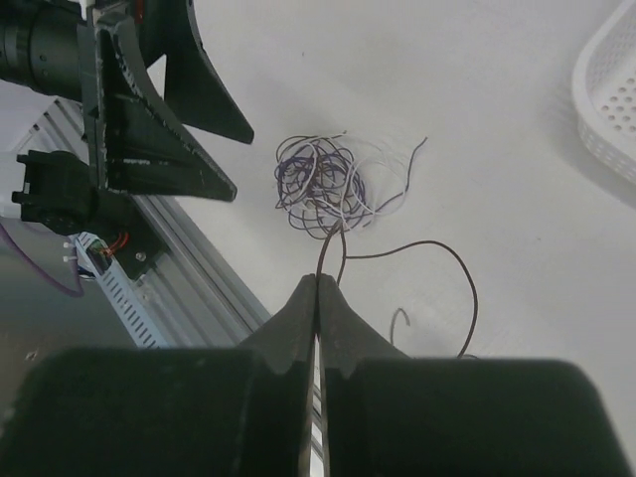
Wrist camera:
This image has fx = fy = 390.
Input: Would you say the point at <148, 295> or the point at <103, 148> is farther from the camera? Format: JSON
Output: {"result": "point at <148, 295>"}
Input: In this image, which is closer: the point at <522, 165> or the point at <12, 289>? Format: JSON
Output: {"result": "point at <522, 165>"}
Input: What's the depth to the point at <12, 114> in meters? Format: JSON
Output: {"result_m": 0.664}
